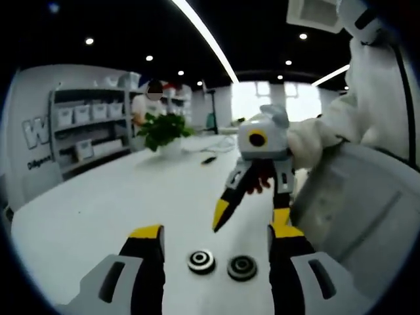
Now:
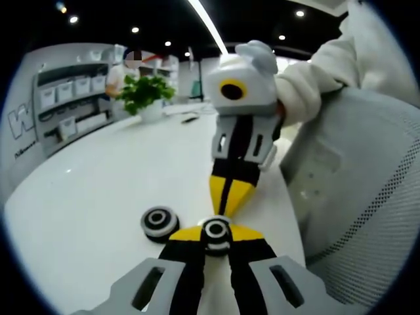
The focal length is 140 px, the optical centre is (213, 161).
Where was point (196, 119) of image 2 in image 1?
[215, 159]
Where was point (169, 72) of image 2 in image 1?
[183, 102]
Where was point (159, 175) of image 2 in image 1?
[191, 220]
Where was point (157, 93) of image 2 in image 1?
[177, 132]
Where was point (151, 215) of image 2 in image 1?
[195, 256]
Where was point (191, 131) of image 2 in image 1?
[211, 172]
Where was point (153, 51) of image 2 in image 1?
[166, 80]
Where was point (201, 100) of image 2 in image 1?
[215, 133]
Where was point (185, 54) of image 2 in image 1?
[197, 84]
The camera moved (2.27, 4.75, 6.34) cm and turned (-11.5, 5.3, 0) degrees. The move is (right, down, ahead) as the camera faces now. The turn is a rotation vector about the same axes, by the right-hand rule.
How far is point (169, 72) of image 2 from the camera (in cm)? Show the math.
Match in image 1: (183, 102)
Lens distortion: too large to triangulate
Depth by eye ≈ 352.6 cm
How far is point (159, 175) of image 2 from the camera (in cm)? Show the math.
Match in image 1: (191, 220)
Lens distortion: too large to triangulate
Depth by eye ≈ 24.1 cm
